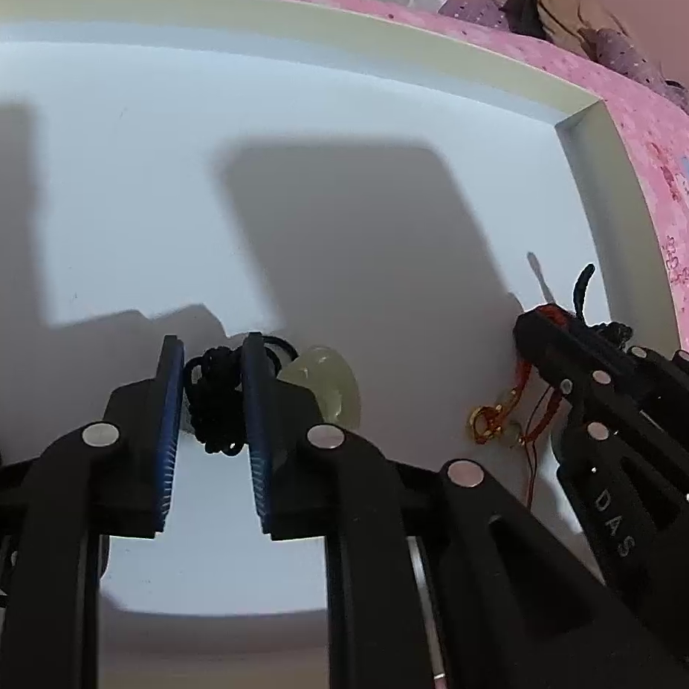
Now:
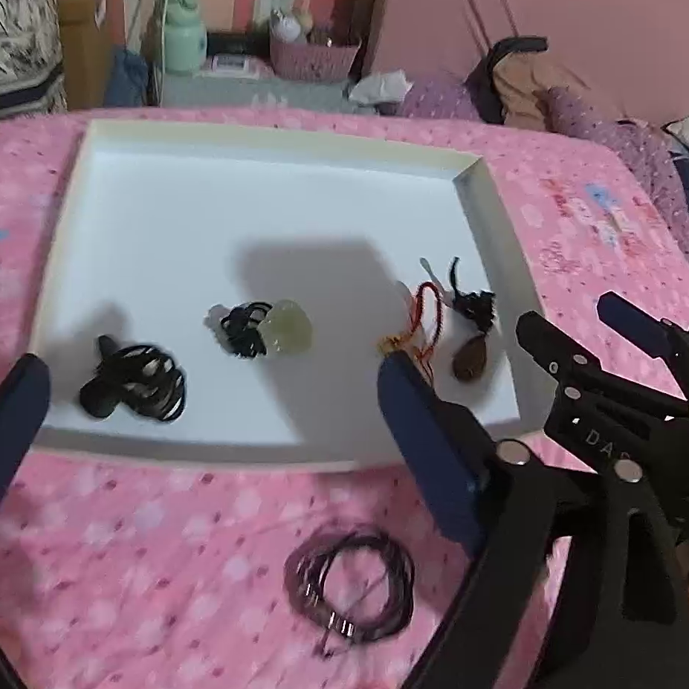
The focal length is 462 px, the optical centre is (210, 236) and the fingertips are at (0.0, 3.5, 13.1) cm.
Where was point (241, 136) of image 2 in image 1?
[242, 12]
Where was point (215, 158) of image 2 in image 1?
[189, 49]
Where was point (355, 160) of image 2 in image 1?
[421, 73]
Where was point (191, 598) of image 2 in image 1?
out of view
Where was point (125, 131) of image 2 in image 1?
[38, 3]
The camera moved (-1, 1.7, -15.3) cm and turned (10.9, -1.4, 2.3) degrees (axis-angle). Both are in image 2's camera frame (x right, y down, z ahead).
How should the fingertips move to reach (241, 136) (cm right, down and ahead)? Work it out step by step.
Match in image 1: (242, 12)
Lens distortion: too large to triangulate
Depth by eye ≈ 33.9 cm
Right of the camera ≈ 2.4 cm
Down from the camera ≈ -7.5 cm
From the fingertips = (right, down, depth) - fingertips = (2.4, -7.5, 33.9) - (0.0, 3.5, 13.1) = (2.4, -11.0, 20.8) cm
Would closing now pinch that exact spot? no
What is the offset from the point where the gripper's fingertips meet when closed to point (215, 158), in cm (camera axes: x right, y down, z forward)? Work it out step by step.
Match in image 1: (189, 49)
Lens distortion: too large to triangulate
Depth by eye ≈ 35.3 cm
Right of the camera = (x - centre x) · depth / focal length = (215 - 210) · 35.3 / 462 = 0.4 cm
Down from the camera = (y - centre y) · depth / focal length = (158 - 236) · 35.3 / 462 = -6.0 cm
From the fingertips = (right, down, depth) - fingertips = (0.4, -6.0, 35.3) - (0.0, 3.5, 13.1) = (0.4, -9.5, 22.2) cm
Would closing now pinch that exact spot? no
